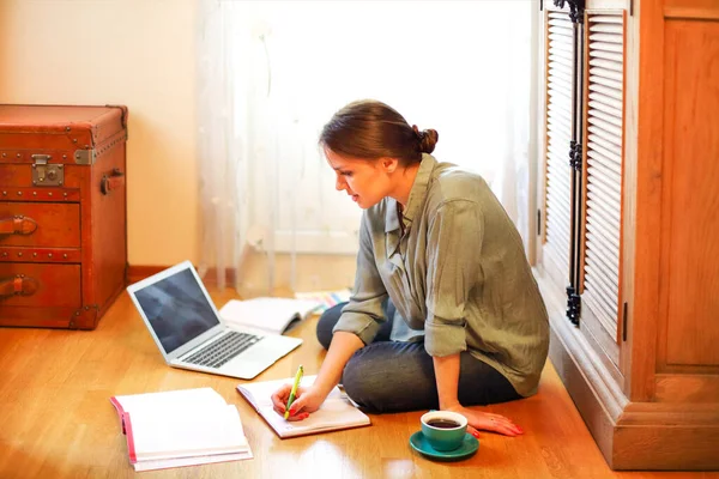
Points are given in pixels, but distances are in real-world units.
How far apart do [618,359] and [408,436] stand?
0.47 m

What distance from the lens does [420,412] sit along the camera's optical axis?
2.49 metres

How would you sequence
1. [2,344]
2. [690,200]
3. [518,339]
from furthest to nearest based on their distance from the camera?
[2,344] → [518,339] → [690,200]

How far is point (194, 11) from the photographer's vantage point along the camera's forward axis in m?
3.37

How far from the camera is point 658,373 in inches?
85.1

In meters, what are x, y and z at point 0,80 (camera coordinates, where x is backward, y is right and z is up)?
(-3.44, -1.10, 0.48)

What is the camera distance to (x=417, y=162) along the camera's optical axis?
2404 millimetres

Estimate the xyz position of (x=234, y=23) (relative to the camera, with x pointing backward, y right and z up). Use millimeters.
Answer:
(-3326, -370, 639)

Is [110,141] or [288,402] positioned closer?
[288,402]

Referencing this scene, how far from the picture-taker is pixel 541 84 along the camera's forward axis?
122 inches

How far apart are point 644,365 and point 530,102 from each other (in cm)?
132

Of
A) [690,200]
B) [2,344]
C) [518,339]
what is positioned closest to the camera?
[690,200]

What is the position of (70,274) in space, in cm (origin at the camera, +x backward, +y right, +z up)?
(-308, -79, -10)

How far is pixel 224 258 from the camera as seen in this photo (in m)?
3.46

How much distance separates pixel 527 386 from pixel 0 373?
1267mm

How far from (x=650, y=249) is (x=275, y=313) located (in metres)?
1.35

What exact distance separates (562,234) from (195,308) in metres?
0.98

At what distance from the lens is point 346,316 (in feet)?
8.39

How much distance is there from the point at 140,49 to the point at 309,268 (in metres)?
0.85

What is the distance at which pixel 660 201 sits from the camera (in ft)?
6.84

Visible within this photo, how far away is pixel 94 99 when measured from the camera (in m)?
3.44

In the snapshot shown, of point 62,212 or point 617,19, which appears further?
point 62,212
